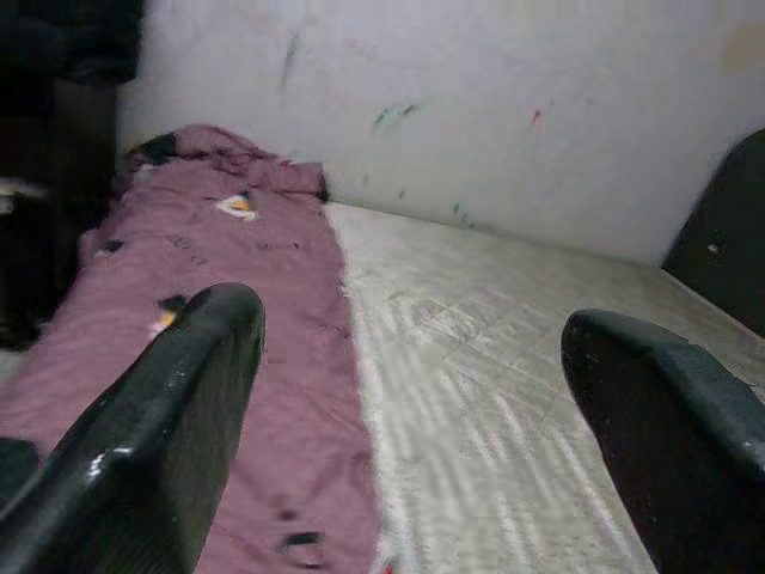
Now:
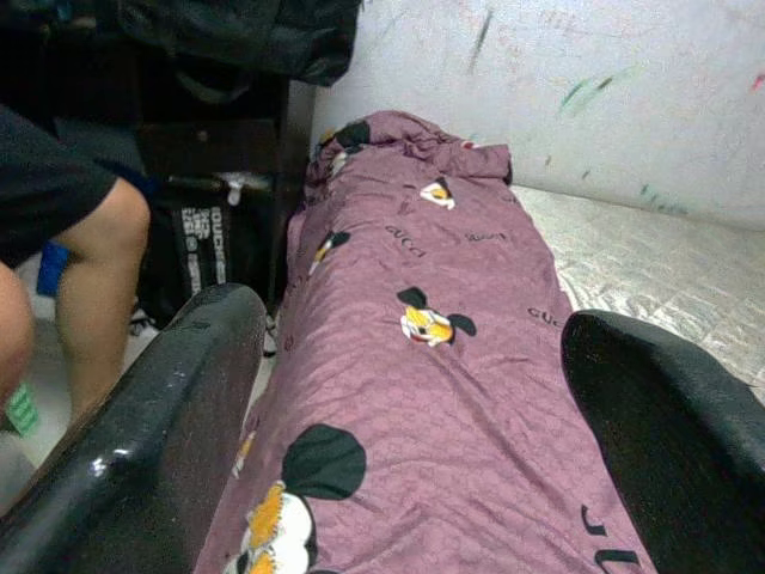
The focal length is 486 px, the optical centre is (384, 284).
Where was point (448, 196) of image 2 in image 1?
[250, 208]
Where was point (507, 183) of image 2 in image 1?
[322, 199]
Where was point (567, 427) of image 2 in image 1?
[297, 421]
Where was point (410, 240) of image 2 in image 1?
[192, 249]
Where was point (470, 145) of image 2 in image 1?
[287, 162]
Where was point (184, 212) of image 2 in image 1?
out of view
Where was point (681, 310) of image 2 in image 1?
[463, 312]
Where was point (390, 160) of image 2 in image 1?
[196, 173]
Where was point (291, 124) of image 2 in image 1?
[63, 128]
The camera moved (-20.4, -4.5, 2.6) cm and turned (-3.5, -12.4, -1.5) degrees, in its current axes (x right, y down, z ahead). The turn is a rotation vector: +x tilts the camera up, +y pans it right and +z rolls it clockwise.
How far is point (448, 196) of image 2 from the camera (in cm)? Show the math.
Match in image 1: (250, 208)
Lens distortion: small
Corrected for the turn = (250, 208) rotated by (3.5, 12.4, 1.5) degrees = (360, 178)
Disparity in x = 360 - 448 = -88 px
Pixels from centre = 360 - 384 = -24 px
Depth = (focal length * move right - pixels from centre * move ahead) / disparity = (486 * (-20.4) - (-24) * 2.6) / (-88) = (-9914.4 - (-62.4)) / (-88) = -9852 / (-88) = 112.0 cm
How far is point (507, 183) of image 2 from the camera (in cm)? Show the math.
Match in image 1: (322, 199)
Lens distortion: small
Corrected for the turn = (322, 199) rotated by (3.5, 12.4, 1.5) degrees = (430, 168)
Disparity in x = 430 - 507 = -77 px
Pixels from centre = 430 - 384 = 46 px
Depth = (focal length * move right - pixels from centre * move ahead) / disparity = (486 * (-20.4) - 46 * 2.6) / (-77) = (-9914.4 - 119.6) / (-77) = -10034 / (-77) = 130.3 cm
